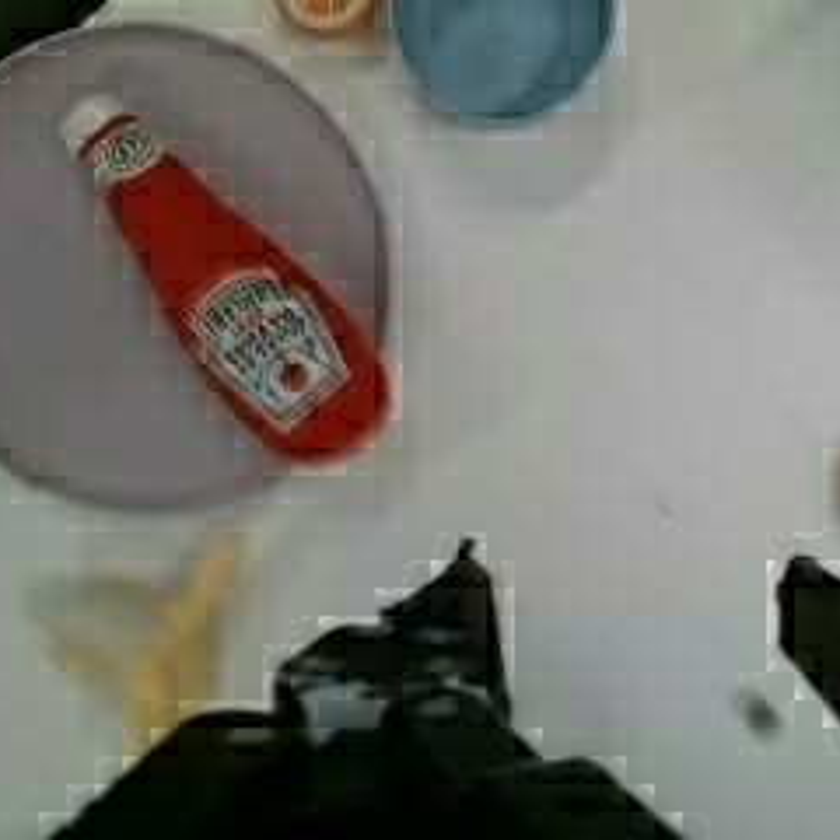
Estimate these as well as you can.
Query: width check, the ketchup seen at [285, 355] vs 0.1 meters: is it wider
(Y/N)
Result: N
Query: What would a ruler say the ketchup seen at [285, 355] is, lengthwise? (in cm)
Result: I'd put the ketchup seen at [285, 355] at 22 centimeters.
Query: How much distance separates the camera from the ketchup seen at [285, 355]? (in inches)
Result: The depth is 19 inches.
